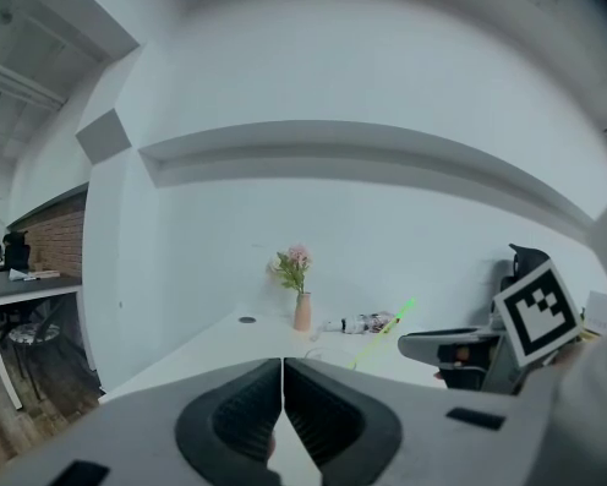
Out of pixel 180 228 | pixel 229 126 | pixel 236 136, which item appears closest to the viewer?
pixel 229 126

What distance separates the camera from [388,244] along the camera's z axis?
707mm

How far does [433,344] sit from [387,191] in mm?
670

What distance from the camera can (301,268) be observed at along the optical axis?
610mm

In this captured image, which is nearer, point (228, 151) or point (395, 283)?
point (395, 283)

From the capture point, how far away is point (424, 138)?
0.61 meters

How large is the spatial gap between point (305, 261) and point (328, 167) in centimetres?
40.3

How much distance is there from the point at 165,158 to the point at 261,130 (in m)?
0.55

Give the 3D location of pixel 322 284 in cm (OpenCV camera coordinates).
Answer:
(7.5, 16.0, 70.5)

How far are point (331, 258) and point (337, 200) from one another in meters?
0.23

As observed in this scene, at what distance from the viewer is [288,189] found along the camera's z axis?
0.74 m

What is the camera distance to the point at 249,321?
0.62 meters

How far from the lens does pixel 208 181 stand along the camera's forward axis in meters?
0.76

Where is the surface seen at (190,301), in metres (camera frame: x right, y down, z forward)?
(-0.516, 0.264, 0.720)

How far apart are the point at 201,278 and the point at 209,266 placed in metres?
0.07

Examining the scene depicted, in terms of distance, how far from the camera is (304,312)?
0.59 meters

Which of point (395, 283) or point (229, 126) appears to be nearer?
point (229, 126)

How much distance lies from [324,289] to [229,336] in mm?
389

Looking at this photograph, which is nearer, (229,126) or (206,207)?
(229,126)

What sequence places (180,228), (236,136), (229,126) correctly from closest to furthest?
1. (229,126)
2. (236,136)
3. (180,228)

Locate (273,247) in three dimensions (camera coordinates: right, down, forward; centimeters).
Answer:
(-11.8, 1.9, 72.3)

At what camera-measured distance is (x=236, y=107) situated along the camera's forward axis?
60.7 cm

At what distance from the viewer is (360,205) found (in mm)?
723
